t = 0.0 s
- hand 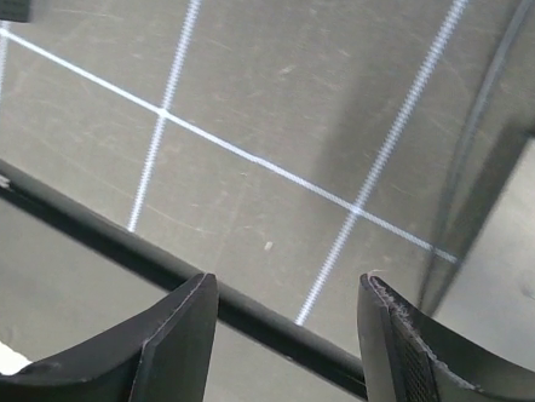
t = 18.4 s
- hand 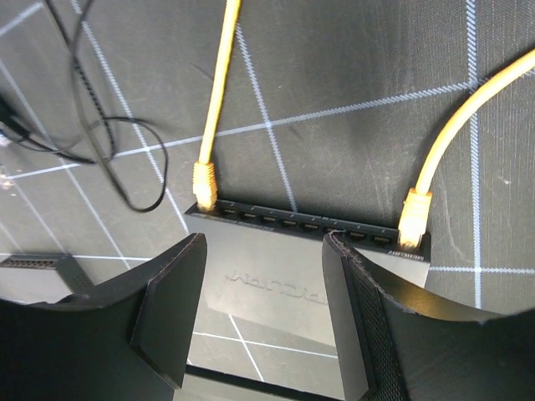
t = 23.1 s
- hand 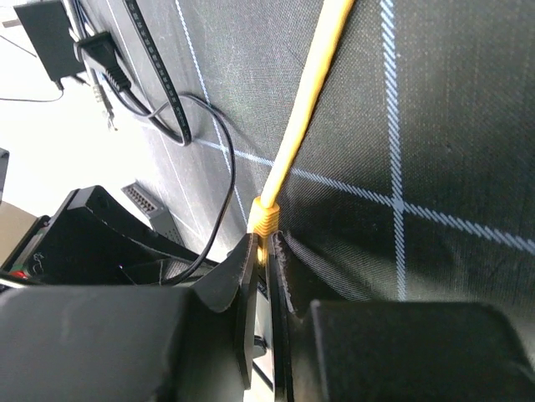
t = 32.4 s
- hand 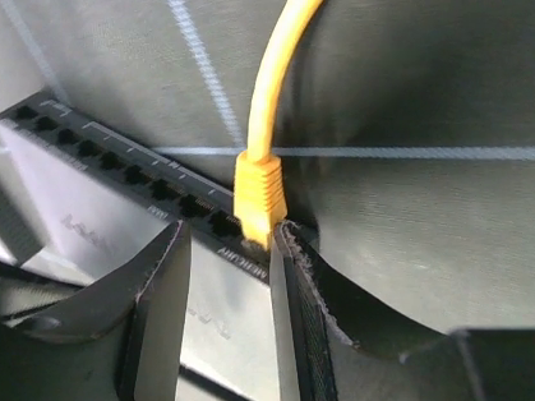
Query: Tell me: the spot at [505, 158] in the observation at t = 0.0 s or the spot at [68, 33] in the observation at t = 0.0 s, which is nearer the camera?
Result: Should be the spot at [505, 158] in the observation at t = 0.0 s.
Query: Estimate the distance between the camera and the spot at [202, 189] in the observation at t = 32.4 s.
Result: Roughly 6.9 inches.
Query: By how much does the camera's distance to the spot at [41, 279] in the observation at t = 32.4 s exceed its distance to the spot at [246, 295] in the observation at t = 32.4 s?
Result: About 2.2 inches further away.
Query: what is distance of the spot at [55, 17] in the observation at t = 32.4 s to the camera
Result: Its depth is about 7.1 inches.
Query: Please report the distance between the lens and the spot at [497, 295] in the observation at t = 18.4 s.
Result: About 7.6 inches from the camera.
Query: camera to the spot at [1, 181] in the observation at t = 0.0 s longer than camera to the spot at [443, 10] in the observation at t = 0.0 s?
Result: yep
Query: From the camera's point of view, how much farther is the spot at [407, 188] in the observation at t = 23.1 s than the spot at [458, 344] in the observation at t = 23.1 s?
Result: Something like 2.2 inches.
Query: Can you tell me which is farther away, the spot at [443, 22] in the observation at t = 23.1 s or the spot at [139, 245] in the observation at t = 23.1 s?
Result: I think the spot at [139, 245] in the observation at t = 23.1 s.
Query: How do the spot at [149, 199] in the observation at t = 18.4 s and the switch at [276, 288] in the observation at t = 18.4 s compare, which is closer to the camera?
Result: The switch at [276, 288] in the observation at t = 18.4 s sits closer.
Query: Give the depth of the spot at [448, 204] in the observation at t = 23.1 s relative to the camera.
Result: The depth is 3.1 inches.
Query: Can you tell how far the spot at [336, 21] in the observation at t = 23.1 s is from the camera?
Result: It's about 3.0 inches away.
